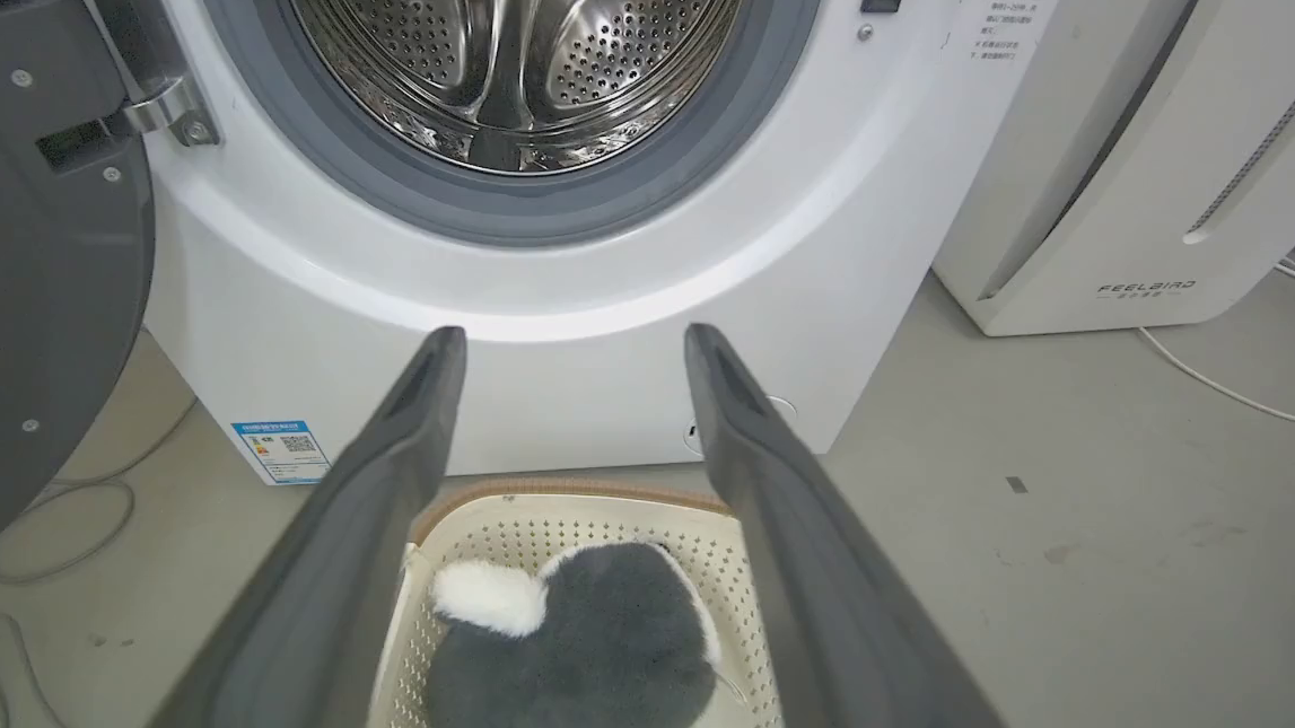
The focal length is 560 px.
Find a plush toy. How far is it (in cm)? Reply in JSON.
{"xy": [580, 650], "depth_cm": 38.4}
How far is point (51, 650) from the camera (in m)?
0.489
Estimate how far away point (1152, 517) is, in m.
0.569
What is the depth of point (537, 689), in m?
0.378
